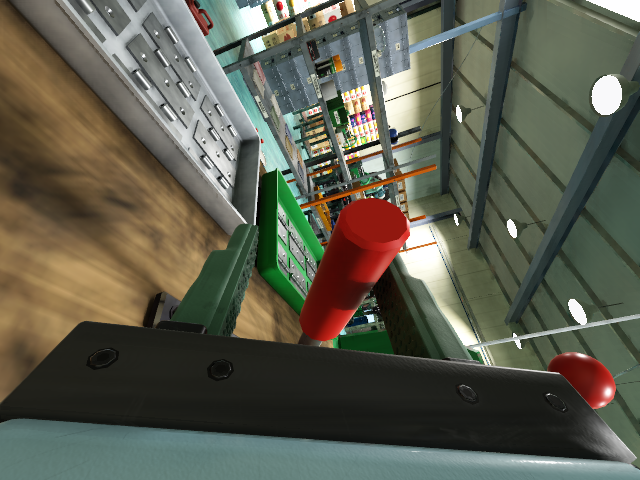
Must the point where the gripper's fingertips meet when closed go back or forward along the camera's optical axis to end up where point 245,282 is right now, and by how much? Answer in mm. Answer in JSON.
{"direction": "back", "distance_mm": 35}

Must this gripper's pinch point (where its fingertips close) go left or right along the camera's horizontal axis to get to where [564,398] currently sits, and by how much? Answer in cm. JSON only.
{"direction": "right", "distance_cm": 5.6}

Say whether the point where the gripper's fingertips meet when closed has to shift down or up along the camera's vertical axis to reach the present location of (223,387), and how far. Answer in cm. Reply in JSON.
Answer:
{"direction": "down", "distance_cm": 2.0}

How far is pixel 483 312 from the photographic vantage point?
31.722 feet

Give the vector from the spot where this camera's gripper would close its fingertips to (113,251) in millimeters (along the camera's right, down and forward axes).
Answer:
(-166, 3, 86)

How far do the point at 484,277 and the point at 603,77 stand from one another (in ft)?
26.686

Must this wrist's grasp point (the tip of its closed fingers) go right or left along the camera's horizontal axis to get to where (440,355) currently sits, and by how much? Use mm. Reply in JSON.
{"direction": "right", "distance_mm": 38}

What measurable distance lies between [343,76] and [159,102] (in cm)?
380.2

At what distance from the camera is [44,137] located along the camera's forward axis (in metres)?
0.209

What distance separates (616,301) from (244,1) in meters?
7.601

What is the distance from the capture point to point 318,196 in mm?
2962

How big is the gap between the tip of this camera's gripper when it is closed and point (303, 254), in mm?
620

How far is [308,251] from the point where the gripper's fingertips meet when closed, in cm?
69.1

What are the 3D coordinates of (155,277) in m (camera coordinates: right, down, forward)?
(-0.154, 0.035, 0.274)

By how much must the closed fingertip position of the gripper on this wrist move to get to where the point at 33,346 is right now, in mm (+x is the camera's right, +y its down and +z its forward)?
(-165, 56, 18)

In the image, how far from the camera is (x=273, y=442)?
0.149 ft

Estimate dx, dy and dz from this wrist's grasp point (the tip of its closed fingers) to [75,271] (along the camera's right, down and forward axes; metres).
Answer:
(-0.169, 0.016, 0.052)

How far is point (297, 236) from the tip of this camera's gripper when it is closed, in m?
0.620

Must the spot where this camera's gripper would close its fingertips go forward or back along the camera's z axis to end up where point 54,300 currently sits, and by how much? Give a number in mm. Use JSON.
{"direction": "forward", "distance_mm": 35}

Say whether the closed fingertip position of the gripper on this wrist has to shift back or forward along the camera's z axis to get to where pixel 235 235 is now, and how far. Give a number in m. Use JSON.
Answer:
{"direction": "back", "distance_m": 0.023}
